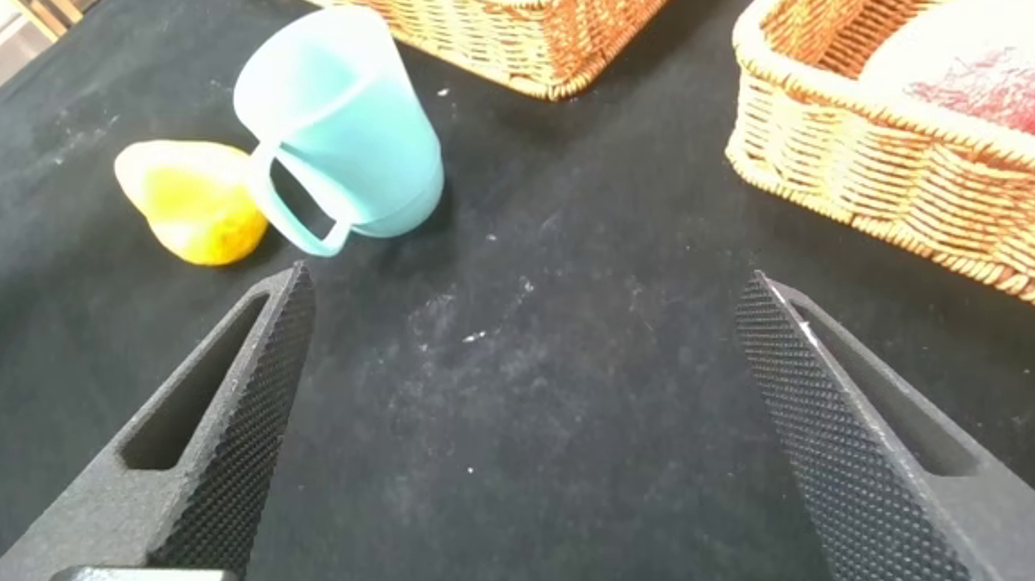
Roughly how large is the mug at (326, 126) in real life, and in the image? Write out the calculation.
Actual span ≈ 11.1 cm
Opposite edges: (283, 30), (376, 236)
Span in pixels = √((376 - 283)² + (236 - 30)²) = 226 px
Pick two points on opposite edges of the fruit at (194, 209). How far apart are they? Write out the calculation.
Actual span ≈ 7.1 cm
Opposite edges: (174, 141), (211, 265)
Span in pixels = √((211 - 174)² + (265 - 141)²) = 129 px
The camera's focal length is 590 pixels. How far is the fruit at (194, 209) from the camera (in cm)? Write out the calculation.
Distance = focal length × actual span / span in pixels = 590 × 7.1 / 129 = 32.5 cm
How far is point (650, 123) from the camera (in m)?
0.314
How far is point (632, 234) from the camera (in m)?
0.285
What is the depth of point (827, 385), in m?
0.093
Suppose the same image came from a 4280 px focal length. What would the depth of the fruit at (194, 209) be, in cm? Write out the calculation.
Distance = focal length × actual span / span in pixels = 4280 × 7.1 / 129 = 235.6 cm
